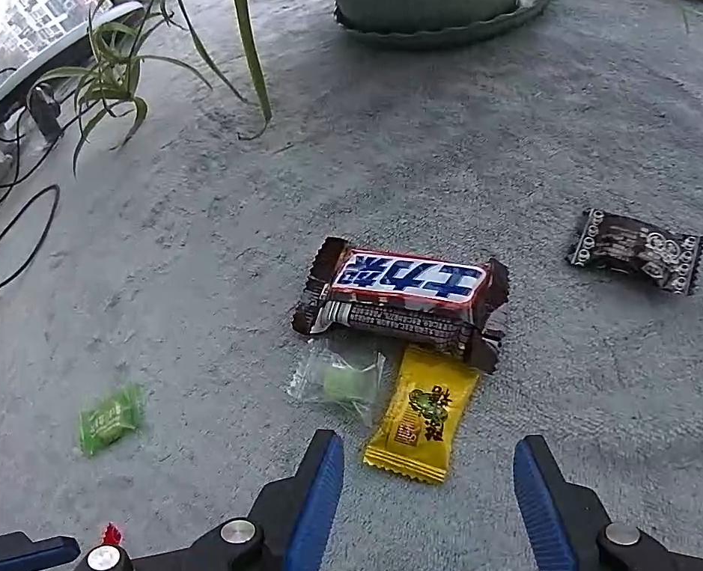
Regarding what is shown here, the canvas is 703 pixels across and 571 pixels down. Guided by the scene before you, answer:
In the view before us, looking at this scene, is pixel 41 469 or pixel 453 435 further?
pixel 41 469

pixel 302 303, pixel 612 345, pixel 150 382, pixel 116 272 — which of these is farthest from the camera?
pixel 116 272

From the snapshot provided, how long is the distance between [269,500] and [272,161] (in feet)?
0.650

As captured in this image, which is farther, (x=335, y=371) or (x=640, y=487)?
(x=335, y=371)

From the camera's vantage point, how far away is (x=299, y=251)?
209 mm

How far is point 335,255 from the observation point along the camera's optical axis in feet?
0.600

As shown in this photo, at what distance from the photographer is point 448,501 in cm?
13.7

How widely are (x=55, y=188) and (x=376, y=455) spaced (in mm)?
394

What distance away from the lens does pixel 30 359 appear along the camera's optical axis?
0.263 m

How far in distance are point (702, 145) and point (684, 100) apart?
33 mm

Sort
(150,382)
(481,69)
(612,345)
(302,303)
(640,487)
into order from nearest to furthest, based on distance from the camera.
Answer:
(640,487) < (612,345) < (302,303) < (150,382) < (481,69)

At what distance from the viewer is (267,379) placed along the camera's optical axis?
0.184 meters

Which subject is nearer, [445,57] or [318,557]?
[318,557]

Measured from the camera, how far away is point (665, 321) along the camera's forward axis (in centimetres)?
13.5

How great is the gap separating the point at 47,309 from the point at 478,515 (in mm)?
304

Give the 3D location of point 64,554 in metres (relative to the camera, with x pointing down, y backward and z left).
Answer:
(0.103, -0.138, 0.124)

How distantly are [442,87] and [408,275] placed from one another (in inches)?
5.06

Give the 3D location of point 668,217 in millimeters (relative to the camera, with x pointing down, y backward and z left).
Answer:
(-31, -152, -125)

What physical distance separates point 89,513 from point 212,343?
115 millimetres

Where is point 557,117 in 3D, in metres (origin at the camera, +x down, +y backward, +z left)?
(-0.083, -0.195, -0.095)

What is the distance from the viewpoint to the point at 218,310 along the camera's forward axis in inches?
8.29

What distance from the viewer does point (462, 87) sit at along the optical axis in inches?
8.89

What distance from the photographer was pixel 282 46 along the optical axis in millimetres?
317
